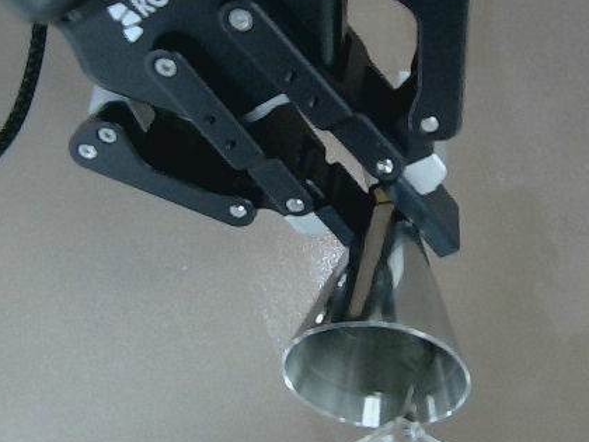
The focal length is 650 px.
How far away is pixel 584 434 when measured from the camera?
1.102 ft

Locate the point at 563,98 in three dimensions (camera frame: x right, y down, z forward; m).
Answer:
(0.122, -0.055, 0.285)

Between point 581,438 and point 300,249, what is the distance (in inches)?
6.95

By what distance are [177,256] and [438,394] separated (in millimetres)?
236

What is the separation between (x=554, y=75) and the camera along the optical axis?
11.15 inches

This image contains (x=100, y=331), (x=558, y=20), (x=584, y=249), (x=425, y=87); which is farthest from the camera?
(x=100, y=331)

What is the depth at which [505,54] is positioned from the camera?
11.31 inches

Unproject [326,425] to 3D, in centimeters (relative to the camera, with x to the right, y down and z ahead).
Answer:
(1.9, 12.0, 38.9)

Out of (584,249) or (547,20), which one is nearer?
(547,20)

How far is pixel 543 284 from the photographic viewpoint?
31.7 cm

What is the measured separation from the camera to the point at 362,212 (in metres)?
0.188

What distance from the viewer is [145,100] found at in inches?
5.78

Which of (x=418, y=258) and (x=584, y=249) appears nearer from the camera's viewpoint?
(x=418, y=258)

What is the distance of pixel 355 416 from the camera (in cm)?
18.3

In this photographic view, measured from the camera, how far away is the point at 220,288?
0.382 meters

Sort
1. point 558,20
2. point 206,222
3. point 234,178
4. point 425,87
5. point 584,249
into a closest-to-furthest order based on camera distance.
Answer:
1. point 425,87
2. point 234,178
3. point 558,20
4. point 584,249
5. point 206,222

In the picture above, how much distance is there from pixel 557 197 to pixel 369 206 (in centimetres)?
15.1

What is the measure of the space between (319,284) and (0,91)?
219 millimetres

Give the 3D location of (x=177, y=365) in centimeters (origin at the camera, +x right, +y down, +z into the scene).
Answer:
(-7.2, 8.8, 41.2)

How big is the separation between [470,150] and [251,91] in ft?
0.628

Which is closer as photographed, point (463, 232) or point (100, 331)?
point (463, 232)

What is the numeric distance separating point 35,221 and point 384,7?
9.92 inches

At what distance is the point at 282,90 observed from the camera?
0.439ft
